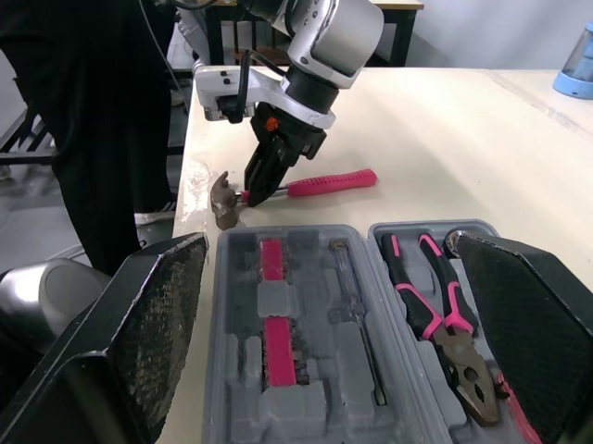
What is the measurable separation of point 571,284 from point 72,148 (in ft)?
3.000

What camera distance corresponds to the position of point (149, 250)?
7.7cm

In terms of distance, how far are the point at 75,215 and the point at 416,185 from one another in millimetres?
810

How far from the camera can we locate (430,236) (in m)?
0.306

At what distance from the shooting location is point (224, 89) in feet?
0.966

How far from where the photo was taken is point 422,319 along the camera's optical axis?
244 millimetres

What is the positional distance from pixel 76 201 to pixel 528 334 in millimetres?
959

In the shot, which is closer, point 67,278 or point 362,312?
point 362,312

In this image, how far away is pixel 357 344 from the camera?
0.774 ft

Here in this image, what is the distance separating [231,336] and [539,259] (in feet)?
0.653

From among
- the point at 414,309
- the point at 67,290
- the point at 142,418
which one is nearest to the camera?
the point at 142,418

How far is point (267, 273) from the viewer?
0.899 feet

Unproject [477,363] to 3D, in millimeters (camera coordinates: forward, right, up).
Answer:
(224, 113, -89)

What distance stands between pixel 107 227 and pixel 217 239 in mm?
693

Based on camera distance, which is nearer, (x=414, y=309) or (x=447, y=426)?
(x=447, y=426)

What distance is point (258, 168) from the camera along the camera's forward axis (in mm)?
334

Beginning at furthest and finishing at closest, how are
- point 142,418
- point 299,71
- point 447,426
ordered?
point 299,71, point 447,426, point 142,418

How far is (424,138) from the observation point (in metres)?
0.502

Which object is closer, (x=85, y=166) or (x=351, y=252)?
(x=351, y=252)

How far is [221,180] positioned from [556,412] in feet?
1.112

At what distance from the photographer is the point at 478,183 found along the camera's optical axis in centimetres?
42.2

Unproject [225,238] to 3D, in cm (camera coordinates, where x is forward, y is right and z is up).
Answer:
(29.9, -5.9, -1.3)

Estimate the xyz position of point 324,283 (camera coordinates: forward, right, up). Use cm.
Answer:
(27.5, 2.1, -4.7)
